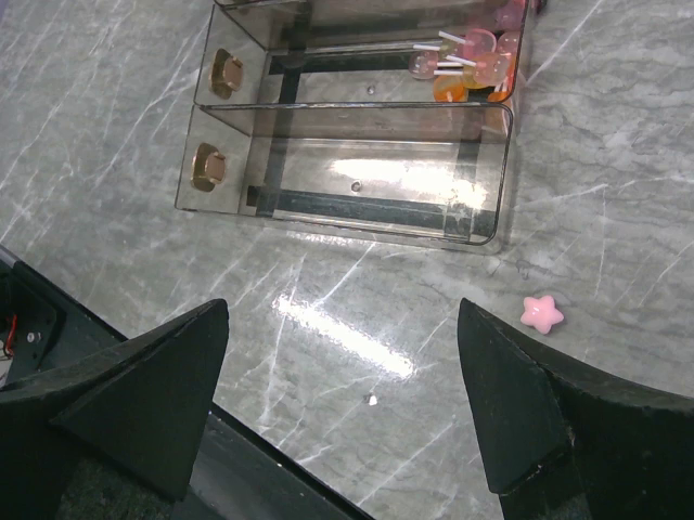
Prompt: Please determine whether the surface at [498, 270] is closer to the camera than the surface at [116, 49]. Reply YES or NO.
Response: YES

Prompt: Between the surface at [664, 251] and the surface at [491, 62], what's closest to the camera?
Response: the surface at [664, 251]

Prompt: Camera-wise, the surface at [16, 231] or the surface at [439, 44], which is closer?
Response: the surface at [439, 44]

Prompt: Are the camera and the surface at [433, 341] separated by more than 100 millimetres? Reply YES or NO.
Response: YES

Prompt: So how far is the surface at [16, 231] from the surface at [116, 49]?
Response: 246 millimetres

